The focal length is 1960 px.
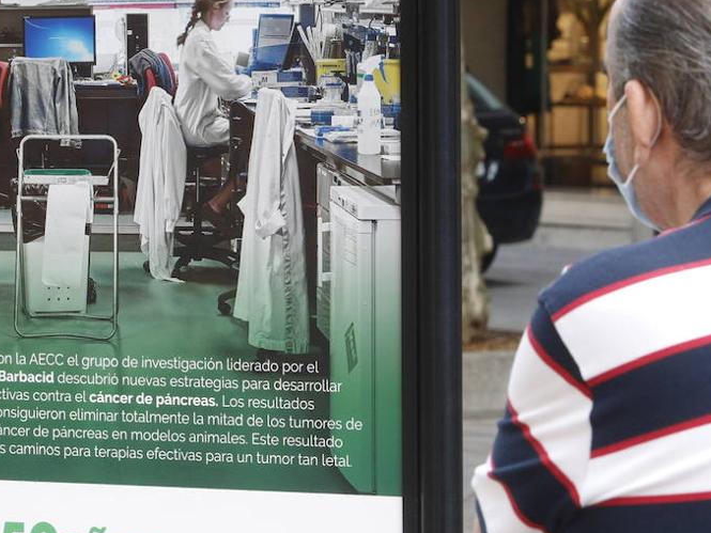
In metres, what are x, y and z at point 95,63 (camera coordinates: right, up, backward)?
(-0.45, 0.35, -3.40)

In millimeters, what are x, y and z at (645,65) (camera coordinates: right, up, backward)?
(311, 216, -2115)

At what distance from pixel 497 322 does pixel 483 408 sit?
11.9 feet

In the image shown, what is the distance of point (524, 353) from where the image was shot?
2.08 metres

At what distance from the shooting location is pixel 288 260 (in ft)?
10.9

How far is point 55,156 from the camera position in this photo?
3.41 metres

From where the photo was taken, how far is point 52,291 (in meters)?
3.42

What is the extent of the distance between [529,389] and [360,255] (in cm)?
125

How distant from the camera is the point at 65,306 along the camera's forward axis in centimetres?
341

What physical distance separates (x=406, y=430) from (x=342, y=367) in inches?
5.9

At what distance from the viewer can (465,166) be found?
10974 mm

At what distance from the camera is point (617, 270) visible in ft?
6.64

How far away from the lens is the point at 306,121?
3.31 metres

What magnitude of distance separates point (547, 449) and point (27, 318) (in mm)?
1579

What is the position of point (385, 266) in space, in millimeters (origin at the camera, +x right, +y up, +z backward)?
(50, 0, -3278)

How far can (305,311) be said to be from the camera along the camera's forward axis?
10.8 ft

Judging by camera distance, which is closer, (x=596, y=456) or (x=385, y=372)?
(x=596, y=456)

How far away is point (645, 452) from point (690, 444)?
0.15ft

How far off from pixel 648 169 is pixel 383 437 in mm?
1232

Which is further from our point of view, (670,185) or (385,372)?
(385,372)

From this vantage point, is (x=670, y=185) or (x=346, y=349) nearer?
(x=670, y=185)
